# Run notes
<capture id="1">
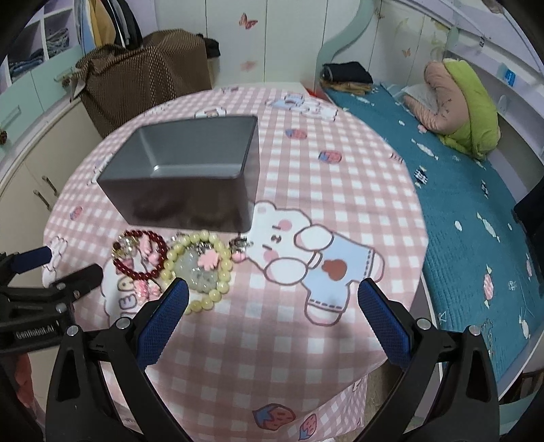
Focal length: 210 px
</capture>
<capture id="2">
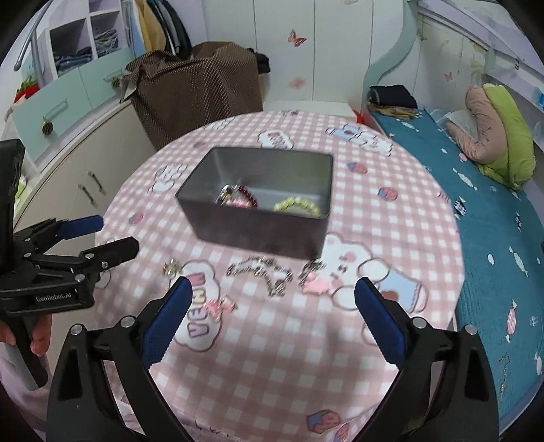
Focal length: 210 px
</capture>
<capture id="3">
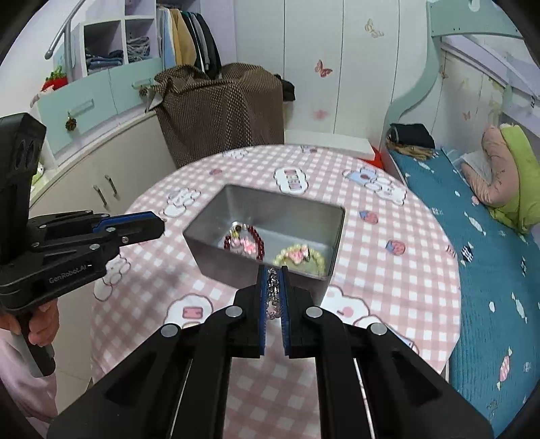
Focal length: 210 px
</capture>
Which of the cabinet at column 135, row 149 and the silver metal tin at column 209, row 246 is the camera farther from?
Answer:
the cabinet
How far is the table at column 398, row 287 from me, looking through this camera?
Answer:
approx. 0.205 meters
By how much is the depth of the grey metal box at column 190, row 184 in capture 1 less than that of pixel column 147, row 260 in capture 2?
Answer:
0.081 meters
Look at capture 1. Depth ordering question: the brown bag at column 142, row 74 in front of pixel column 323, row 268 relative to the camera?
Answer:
nope
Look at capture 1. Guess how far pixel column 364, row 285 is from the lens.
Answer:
approx. 0.100 meters
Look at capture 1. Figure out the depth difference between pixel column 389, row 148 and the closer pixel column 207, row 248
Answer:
approx. 0.101 meters
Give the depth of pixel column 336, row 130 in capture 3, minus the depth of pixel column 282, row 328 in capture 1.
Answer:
1.256 meters
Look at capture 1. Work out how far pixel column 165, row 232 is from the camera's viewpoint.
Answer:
approx. 0.188 meters
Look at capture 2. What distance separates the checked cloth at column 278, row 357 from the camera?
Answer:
approx. 0.151 meters
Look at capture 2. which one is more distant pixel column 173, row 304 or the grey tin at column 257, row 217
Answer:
the grey tin at column 257, row 217
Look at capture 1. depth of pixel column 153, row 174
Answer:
approx. 0.236 meters
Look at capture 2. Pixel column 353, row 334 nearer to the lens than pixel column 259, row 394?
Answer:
nope
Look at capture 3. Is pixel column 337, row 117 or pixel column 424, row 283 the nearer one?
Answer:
pixel column 424, row 283
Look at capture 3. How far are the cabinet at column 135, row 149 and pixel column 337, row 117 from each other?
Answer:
approx. 1.308 meters
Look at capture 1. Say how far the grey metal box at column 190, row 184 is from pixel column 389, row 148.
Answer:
approx. 0.290 meters
